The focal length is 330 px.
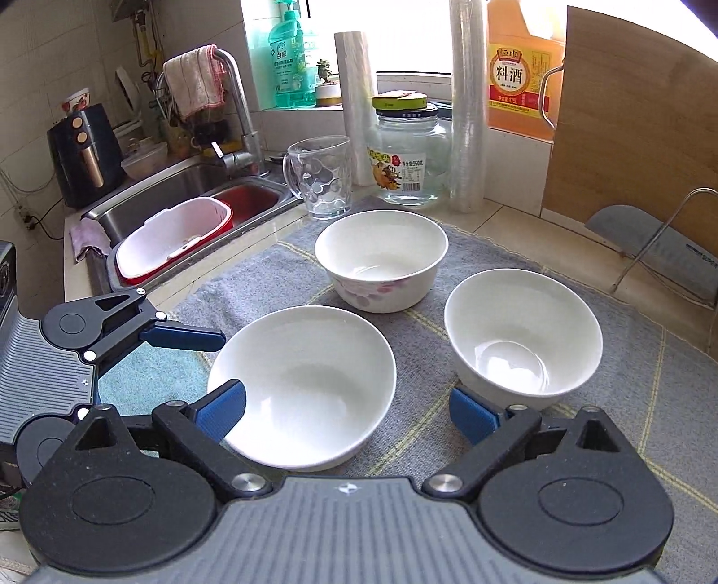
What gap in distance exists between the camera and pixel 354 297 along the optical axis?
0.267 metres

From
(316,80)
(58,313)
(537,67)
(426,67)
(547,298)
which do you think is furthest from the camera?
(316,80)

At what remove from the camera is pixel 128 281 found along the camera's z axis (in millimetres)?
415

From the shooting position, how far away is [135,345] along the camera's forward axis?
0.572ft

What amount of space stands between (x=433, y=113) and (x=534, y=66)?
15.6cm

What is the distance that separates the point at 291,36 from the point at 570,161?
2.089ft

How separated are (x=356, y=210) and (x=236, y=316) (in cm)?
23.5

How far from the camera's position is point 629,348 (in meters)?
0.220

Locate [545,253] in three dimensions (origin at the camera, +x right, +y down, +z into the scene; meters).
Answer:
(0.232, -0.064, 0.339)

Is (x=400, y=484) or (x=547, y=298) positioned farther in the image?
(x=547, y=298)

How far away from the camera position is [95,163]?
2.318 ft

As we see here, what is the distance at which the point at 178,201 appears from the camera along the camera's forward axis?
2.888 ft

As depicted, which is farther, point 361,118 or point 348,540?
point 361,118

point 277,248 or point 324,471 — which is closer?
point 324,471

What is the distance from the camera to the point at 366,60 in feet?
1.259

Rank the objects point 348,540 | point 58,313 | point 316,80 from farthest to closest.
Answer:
point 316,80, point 58,313, point 348,540

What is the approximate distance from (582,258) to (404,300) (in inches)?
9.74

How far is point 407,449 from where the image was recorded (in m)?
0.199

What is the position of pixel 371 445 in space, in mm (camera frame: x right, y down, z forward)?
(16, 89, 204)

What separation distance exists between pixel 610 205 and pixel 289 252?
0.362 metres

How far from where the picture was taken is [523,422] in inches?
3.04

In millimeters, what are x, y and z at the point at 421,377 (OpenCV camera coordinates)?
(55, 51, 240)

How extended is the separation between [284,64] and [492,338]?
28.52 inches
